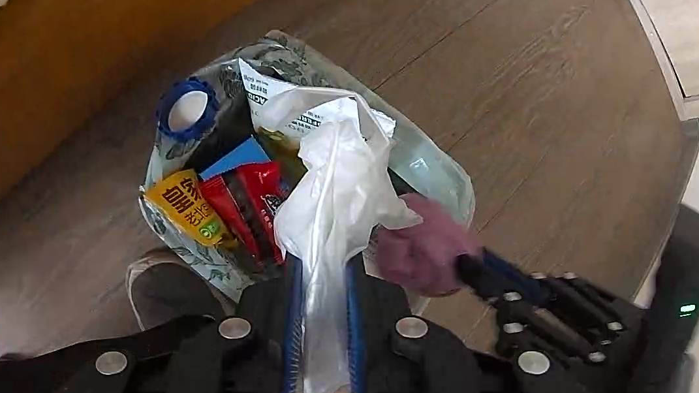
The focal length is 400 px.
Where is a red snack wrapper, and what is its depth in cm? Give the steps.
Position in the image: (247, 194)
Opposite edges: (236, 167), (262, 262)
Apparent size = √((262 − 236)² + (262 − 167)²) = 98 px
Physical size ≈ 8.6 cm
Distance from the camera = focal length × physical size / apparent size = 400 × 8.6 / 98 = 35.1 cm
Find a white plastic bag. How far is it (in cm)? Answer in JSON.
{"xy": [345, 194], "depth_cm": 10.5}
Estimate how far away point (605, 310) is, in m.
0.183
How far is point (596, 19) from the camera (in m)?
0.778
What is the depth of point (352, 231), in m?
0.103
